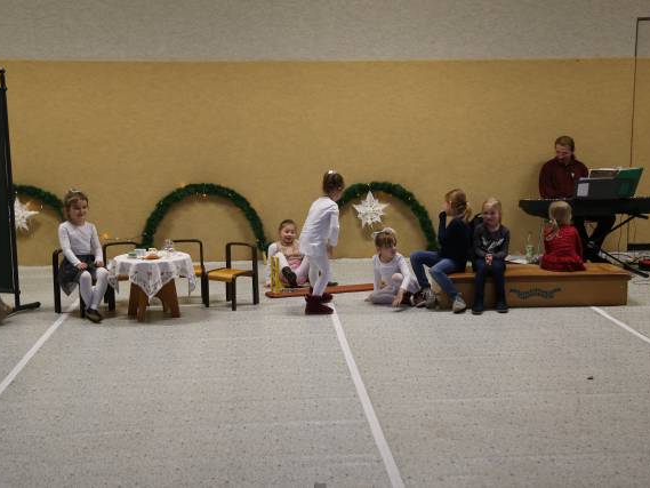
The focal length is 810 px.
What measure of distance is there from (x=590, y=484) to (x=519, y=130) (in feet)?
23.4

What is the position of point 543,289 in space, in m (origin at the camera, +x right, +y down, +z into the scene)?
(2.14, 0.45, 7.96)

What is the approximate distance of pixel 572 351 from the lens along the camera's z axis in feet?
21.3

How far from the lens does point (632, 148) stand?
10.9 metres

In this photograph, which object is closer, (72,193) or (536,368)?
(536,368)

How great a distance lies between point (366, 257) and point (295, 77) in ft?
8.30

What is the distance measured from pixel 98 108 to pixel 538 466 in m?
7.72

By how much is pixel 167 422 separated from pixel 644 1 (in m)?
8.66

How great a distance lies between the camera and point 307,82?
34.4ft

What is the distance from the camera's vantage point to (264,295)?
8823 mm

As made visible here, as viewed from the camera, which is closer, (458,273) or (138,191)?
(458,273)

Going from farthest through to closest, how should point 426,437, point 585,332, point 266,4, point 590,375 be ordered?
point 266,4 → point 585,332 → point 590,375 → point 426,437

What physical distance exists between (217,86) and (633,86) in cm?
547

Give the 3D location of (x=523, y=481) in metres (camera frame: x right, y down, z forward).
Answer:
(1.04, 1.24, 4.25)

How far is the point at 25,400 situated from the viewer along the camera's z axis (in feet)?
18.3

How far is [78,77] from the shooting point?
1026cm

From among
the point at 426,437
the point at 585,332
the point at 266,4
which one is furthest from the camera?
the point at 266,4

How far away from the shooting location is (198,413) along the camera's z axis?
5274 millimetres

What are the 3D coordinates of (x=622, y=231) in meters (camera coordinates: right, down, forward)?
(4.04, -0.17, 11.01)

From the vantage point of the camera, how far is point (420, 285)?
817 cm

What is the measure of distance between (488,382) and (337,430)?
1363 mm

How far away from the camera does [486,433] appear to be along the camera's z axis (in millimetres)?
4865

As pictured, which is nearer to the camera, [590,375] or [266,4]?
[590,375]
